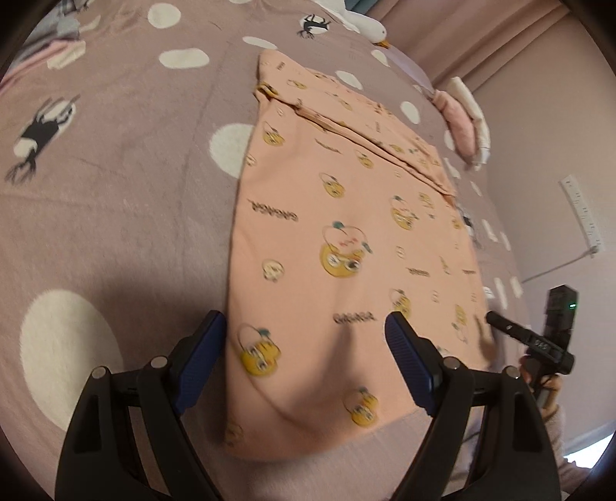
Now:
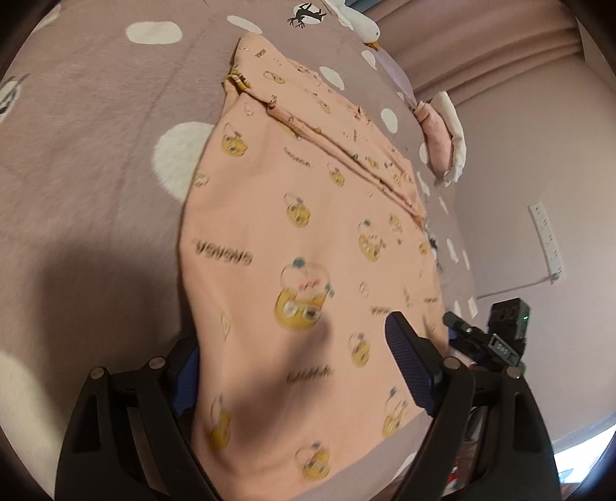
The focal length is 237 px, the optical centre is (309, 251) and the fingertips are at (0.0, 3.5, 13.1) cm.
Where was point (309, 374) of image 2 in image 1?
[354, 318]
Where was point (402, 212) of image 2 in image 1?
[431, 191]
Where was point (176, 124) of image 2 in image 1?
[223, 126]
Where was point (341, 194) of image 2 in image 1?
[370, 174]
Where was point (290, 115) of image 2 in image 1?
[316, 113]
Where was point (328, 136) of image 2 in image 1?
[352, 128]
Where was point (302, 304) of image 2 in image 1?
[343, 258]
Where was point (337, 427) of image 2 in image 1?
[384, 376]
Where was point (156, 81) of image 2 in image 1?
[198, 96]
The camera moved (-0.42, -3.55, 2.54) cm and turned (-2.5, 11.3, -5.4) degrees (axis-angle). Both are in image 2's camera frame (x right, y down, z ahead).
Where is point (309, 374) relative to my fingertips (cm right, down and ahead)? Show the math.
Match in image 1: (354, 318)
Lens distortion: too large to triangulate
Depth by eye ≈ 12.9 cm
Right of the camera ≈ 0.0 cm
Down from the camera ≈ 7.4 cm
Offset = (right, down, depth) − fingertips = (0.0, 7.4, 12.9) − (0.0, 3.5, 13.1) = (0.0, 3.9, -0.2) cm
Is that point where the fingertips would close? no
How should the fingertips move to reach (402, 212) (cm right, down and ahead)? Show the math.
Match in image 1: (431, 191)
Lens distortion: too large to triangulate
Depth by eye ≈ 33.9 cm
Right of the camera ≈ 14.2 cm
Down from the camera ≈ -5.9 cm
Offset = (right, down, depth) − fingertips = (14.2, -5.9, 33.9) − (0.0, 3.5, 13.1) = (14.2, -9.4, 20.8) cm
Is that point where the fingertips would close? no
